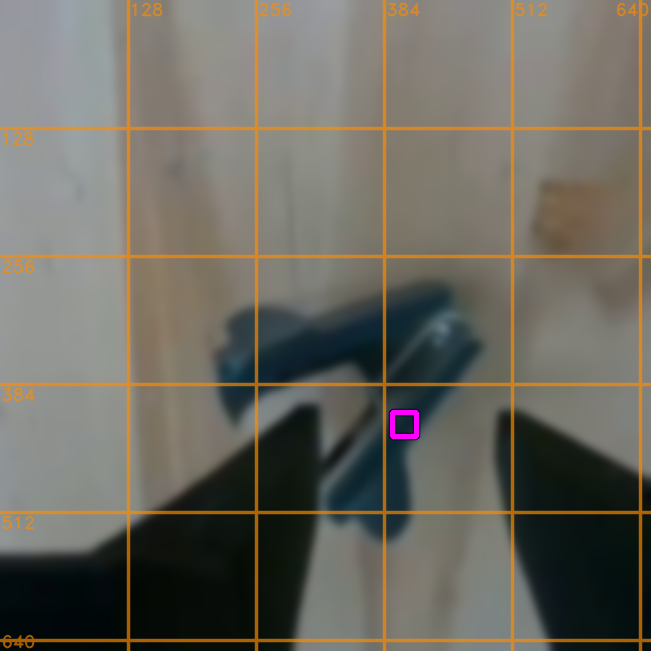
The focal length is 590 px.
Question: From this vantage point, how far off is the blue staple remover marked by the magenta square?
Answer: about 0.134 m

